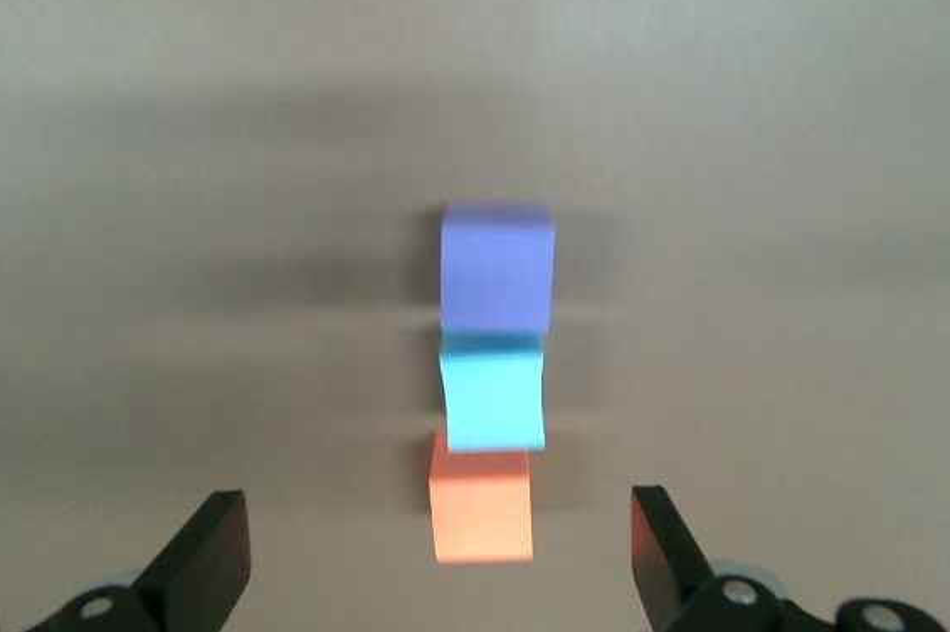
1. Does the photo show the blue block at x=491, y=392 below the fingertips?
No
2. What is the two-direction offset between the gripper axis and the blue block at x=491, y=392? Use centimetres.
Right by 2 centimetres, then down by 4 centimetres
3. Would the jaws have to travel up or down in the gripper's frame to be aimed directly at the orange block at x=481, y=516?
Down
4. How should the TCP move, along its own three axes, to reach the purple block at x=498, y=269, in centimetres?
Right by 2 centimetres, then up by 3 centimetres, then forward by 19 centimetres
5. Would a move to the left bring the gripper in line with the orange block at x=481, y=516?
No
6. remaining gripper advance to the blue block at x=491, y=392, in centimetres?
21 centimetres
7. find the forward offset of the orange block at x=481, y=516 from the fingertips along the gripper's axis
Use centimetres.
23 centimetres
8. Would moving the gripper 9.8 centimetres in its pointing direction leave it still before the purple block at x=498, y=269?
Yes
